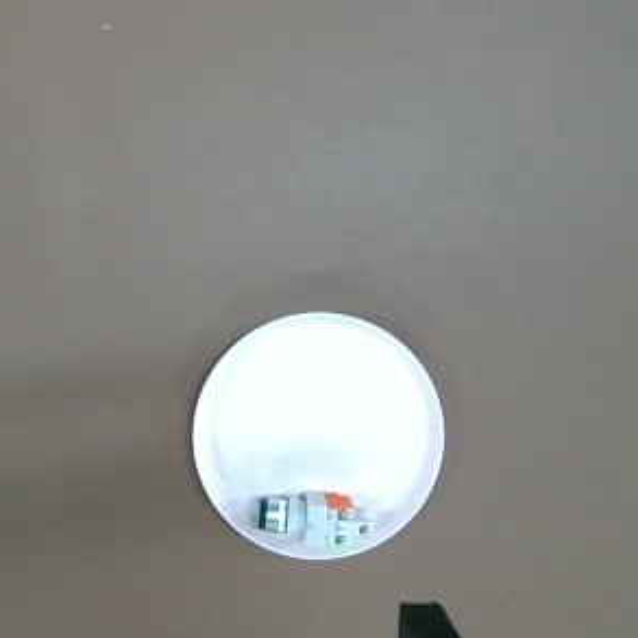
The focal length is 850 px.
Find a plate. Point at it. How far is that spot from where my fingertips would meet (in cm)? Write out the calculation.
Where the fingertips would meet: pixel (152, 621), depth ≈ 16.4 cm
Plate: pixel (321, 408), depth ≈ 63.4 cm
Ahead = object depth - fingertip depth = 63.4 - 16.4 = 47.0 cm
Right of the fingertips ≈ 9.6 cm
Down from the fingertips ≈ 1.0 cm
Total distance = √(ahead² + right² + down²) = √(47.0² + 9.6² + 1.0²) = 48.0 cm
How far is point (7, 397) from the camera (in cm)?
64.6
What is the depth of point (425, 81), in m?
0.618
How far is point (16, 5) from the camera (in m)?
0.625
